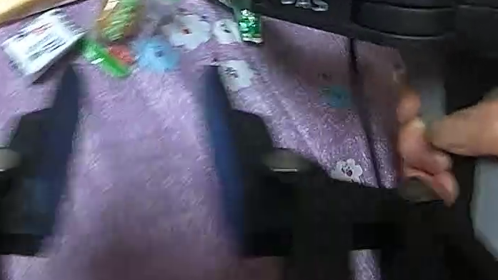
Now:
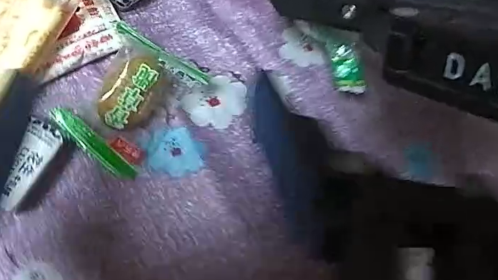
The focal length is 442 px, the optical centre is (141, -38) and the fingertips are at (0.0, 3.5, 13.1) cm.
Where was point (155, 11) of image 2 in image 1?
out of view
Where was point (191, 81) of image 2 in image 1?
[171, 15]
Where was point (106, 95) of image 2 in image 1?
[104, 16]
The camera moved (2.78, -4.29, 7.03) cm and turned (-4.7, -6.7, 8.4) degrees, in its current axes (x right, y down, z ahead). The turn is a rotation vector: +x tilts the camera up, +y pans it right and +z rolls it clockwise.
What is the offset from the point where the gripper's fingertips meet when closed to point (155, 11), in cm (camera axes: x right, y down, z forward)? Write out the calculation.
Match in image 1: out of view, so can't triangulate
Estimated depth ≈ 19.4 cm
Right of the camera = (x − centre x) × depth ÷ focal length = (155 − 141) × 19.4 ÷ 442 = 0.6 cm
Down from the camera = (y − centre y) × depth ÷ focal length = (11 − (-38)) × 19.4 ÷ 442 = 2.2 cm
From the fingertips = (right, down, depth) − fingertips = (0.6, 2.2, 19.4) − (0.0, 3.5, 13.1) = (0.6, -1.3, 6.3) cm
Would the fingertips close on that exact spot? no
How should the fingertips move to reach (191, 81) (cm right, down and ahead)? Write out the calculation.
Match in image 1: (171, 15)
Lens distortion: small
Without the rotation = (171, 15) rotated by (4.7, 6.7, -8.4) degrees = (228, -30)
Disparity in y = -30 − 81 = -111 px
Pixels from centre = -30 − (-38) = 8 px
Depth = (focal length × move down − pixels from centre × move ahead) ÷ disparity = (442 × (-4.29) − 8 × 7.03) ÷ (-111) = (-1896.18 − 56.24) ÷ (-111) = -1952.42 ÷ (-111) = 17.6 cm
Right of the camera ≈ 2.1 cm
Down from the camera ≈ 4.9 cm
From the fingertips = (right, down, depth) − fingertips = (2.1, 4.9, 17.6) − (0.0, 3.5, 13.1) = (2.1, 1.4, 4.5) cm
Would the fingertips close on that exact spot? no
